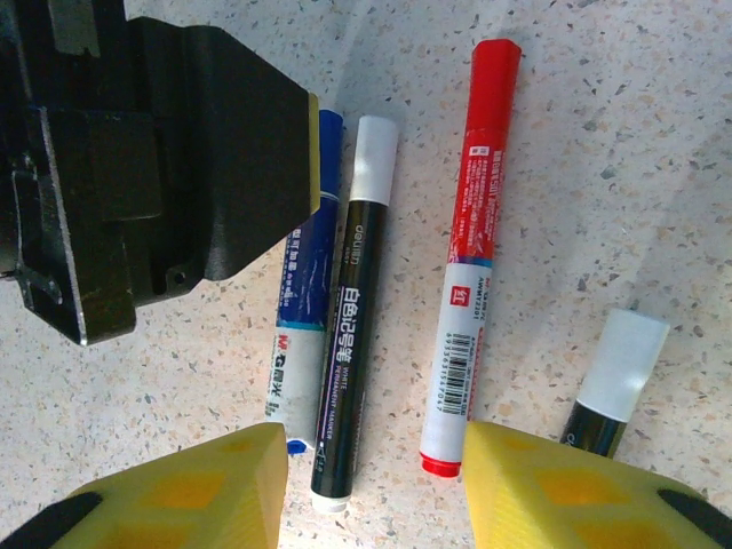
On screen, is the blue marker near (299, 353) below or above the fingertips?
above
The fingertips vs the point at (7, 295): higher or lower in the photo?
lower
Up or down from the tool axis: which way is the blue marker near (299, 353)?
down
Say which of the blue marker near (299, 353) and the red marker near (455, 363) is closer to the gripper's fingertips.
the red marker
